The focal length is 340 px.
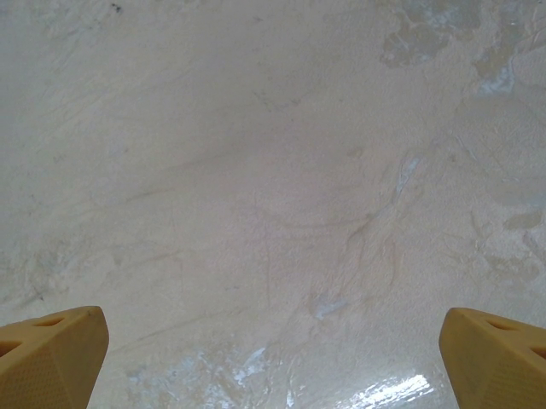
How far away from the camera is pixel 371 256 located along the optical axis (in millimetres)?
198

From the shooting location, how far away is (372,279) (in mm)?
197

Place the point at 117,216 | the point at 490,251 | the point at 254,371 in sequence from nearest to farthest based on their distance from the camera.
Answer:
the point at 490,251
the point at 254,371
the point at 117,216

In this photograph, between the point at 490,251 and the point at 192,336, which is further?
the point at 192,336

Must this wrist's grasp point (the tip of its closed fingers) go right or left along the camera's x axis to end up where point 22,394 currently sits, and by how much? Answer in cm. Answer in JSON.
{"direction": "left", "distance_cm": 4.9}

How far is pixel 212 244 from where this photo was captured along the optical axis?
219 millimetres

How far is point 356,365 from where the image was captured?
7.74 inches

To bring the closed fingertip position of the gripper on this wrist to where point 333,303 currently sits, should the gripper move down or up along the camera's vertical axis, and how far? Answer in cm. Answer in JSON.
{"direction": "down", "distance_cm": 2.7}

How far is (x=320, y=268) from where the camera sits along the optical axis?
20.4 centimetres

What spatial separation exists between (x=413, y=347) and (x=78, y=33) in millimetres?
314

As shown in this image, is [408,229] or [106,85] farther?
[106,85]

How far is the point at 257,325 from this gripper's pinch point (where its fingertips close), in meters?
0.125

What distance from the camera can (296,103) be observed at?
21.2 centimetres

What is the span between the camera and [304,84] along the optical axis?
212 millimetres

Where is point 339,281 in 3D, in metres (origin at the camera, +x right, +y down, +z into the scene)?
(0.041, 0.047, 0.201)

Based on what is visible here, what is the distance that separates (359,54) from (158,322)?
216 millimetres

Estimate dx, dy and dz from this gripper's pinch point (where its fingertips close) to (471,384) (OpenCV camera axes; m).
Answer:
(0.048, 0.010, -0.013)

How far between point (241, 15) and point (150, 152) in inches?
4.36

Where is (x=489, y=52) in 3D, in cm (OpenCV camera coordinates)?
(12.4, -8.5, 18.9)

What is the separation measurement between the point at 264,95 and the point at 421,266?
142 mm

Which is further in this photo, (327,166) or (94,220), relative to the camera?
(94,220)

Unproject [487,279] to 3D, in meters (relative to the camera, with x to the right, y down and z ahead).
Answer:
(0.120, 0.042, 0.184)

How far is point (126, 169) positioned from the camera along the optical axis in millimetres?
236

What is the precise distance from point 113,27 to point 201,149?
11.7 cm

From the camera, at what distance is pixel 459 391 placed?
8.5cm

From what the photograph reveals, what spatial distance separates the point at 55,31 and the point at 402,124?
263mm

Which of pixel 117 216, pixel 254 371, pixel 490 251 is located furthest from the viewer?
pixel 117 216
